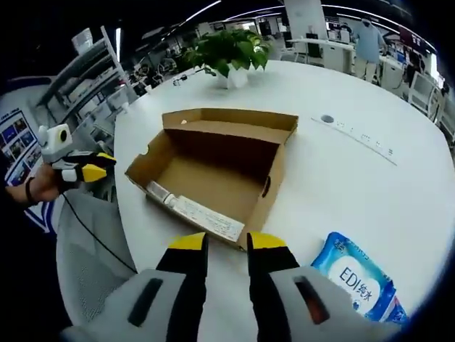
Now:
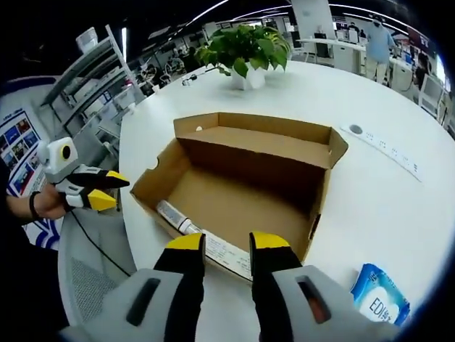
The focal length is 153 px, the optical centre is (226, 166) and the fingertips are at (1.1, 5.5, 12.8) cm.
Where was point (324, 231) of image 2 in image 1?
[287, 201]
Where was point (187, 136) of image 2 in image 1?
[173, 127]
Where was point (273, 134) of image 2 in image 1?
[248, 125]
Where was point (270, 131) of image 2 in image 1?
[246, 122]
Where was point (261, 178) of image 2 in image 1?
[232, 158]
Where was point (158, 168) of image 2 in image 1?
[148, 154]
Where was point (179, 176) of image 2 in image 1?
[166, 162]
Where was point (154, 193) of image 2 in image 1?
[145, 175]
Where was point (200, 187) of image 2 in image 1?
[183, 170]
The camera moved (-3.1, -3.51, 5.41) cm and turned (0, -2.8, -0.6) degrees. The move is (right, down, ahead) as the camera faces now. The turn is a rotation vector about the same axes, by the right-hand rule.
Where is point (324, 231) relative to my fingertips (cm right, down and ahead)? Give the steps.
Match in image 1: (287, 201)
Lens distortion: too large to triangulate
Depth ≈ 18.3 cm
Right of the camera ≈ 14.9 cm
Down from the camera ≈ 9.9 cm
Offset = (right, down, depth) - fingertips = (14.9, 9.9, 18.3) - (1.1, 5.5, 12.8) = (13.8, 4.4, 5.5) cm
Would the fingertips close on that exact spot? no
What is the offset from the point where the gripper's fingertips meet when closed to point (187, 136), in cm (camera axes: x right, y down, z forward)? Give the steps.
Match in image 1: (173, 127)
Lens distortion: small
With the camera's turn undone = (173, 127) rotated by (0, 2.8, 0.6) degrees = (182, 127)
Shift in y = 127 - 136 = -9 px, too small to triangulate
Depth ≈ 29.8 cm
Right of the camera ≈ -7.9 cm
Down from the camera ≈ -6.1 cm
Offset = (right, down, depth) - fingertips = (-7.9, -6.1, 29.8) - (1.1, 5.5, 12.8) = (-9.0, -11.6, 17.0) cm
Would the fingertips close on that exact spot? no
